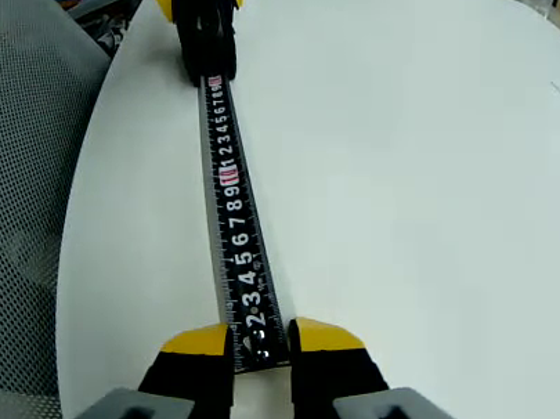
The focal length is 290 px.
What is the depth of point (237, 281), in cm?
12.6
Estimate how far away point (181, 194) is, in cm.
17.4
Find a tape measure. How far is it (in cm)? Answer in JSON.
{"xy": [246, 286], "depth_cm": 12.4}
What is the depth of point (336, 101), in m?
0.22
